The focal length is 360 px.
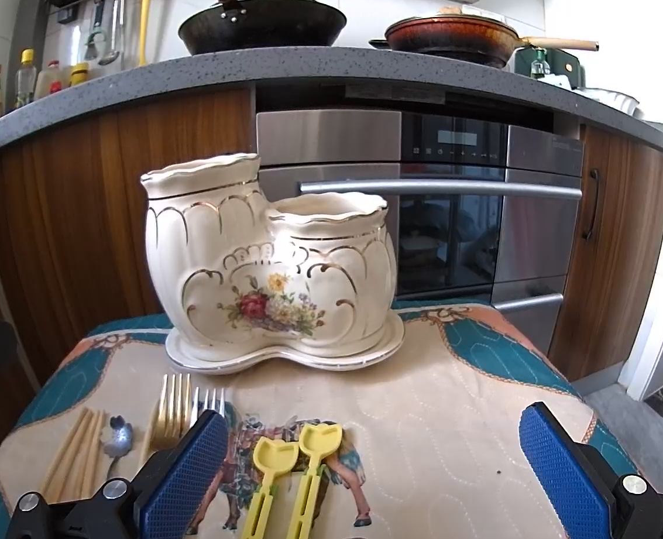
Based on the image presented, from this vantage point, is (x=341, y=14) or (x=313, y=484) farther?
(x=341, y=14)

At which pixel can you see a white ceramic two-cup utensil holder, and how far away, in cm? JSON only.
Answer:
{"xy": [269, 268], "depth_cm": 21.8}

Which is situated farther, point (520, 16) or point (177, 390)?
point (520, 16)

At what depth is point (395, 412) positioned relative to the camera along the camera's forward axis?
21.0 centimetres

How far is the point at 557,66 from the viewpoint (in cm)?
81.5

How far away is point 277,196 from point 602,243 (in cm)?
68.9

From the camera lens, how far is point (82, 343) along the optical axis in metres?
0.300

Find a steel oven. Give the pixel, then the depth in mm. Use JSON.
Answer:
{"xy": [433, 204], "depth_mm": 529}

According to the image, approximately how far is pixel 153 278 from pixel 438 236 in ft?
1.444

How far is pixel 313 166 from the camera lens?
0.477m

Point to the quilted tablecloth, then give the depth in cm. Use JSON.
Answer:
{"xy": [462, 450], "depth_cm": 17.3}

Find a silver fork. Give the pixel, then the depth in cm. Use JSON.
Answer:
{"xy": [210, 398], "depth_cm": 23.0}

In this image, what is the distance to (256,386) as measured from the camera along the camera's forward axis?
0.798 feet

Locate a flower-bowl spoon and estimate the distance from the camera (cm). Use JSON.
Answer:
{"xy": [118, 439], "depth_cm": 18.7}

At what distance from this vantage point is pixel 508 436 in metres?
0.178

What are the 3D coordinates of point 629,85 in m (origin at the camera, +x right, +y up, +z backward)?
(0.856, 0.598, -0.699)

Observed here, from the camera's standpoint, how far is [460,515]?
133 mm

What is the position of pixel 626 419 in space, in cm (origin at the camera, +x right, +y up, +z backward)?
(86.2, -42.2, -72.7)

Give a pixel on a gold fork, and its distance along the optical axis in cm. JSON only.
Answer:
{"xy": [169, 412], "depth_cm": 21.5}

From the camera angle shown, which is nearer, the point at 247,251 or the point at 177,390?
the point at 247,251

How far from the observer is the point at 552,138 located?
531mm

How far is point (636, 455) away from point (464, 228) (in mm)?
804

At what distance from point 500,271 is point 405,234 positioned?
0.682 ft
